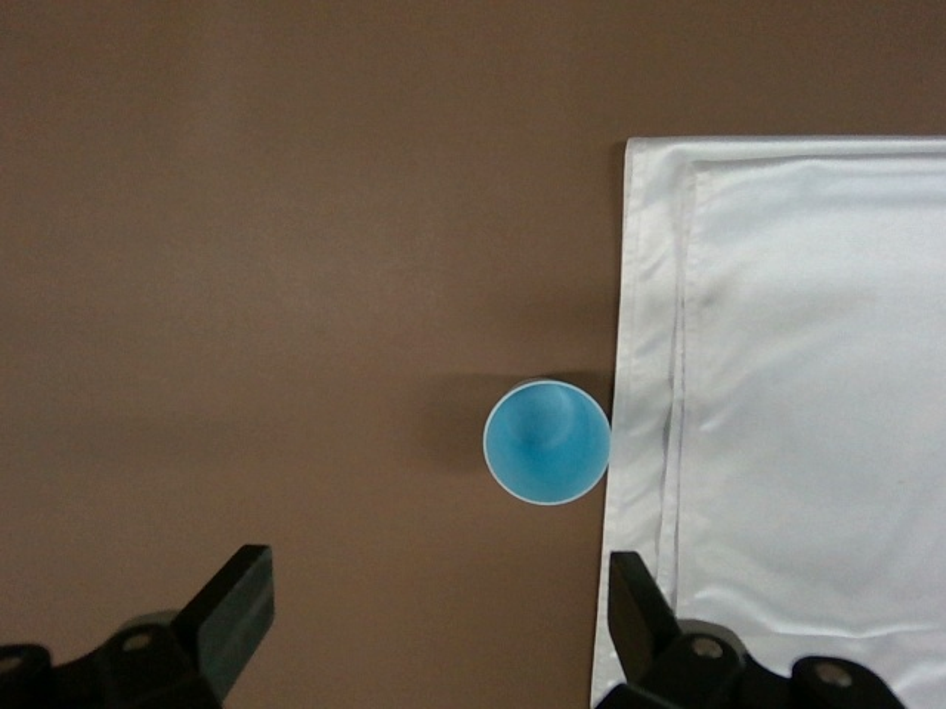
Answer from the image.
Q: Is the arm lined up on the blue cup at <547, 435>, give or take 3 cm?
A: no
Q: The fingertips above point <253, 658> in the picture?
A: yes
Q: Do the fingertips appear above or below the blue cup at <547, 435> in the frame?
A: below
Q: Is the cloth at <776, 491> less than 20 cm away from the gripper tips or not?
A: no
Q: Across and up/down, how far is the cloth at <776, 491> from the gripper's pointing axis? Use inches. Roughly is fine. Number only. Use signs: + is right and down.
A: [9, 2]
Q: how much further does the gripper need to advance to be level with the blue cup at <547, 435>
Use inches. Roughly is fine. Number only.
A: 10
